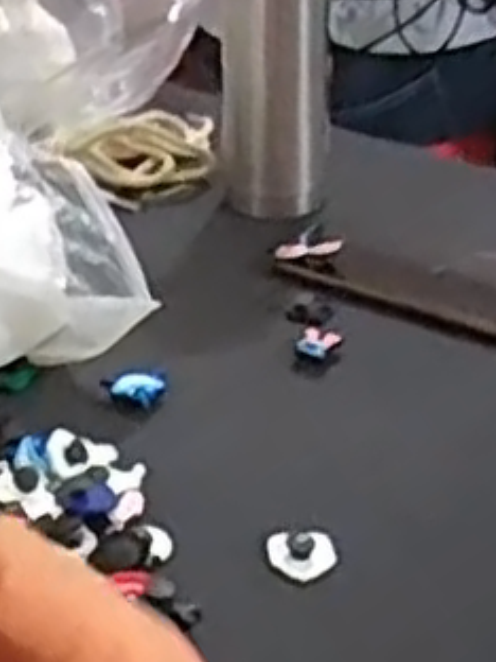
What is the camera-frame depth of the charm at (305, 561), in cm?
52.7
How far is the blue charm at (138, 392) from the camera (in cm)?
63.9
